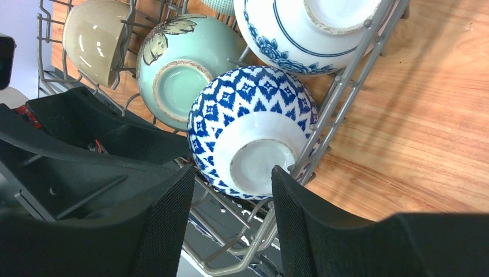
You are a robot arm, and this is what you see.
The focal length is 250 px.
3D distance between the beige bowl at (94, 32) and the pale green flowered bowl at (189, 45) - 16.5 cm
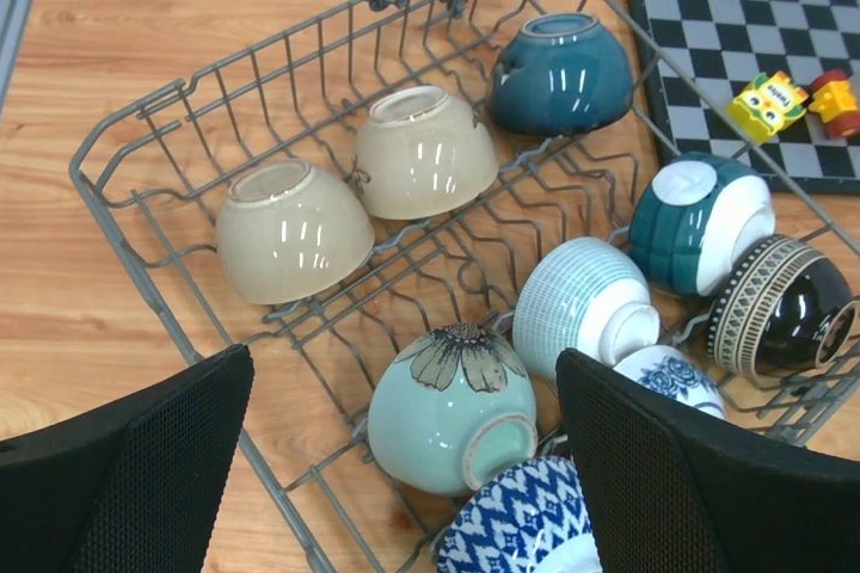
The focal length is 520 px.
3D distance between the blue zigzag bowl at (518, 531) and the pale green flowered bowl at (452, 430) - 6.5 cm
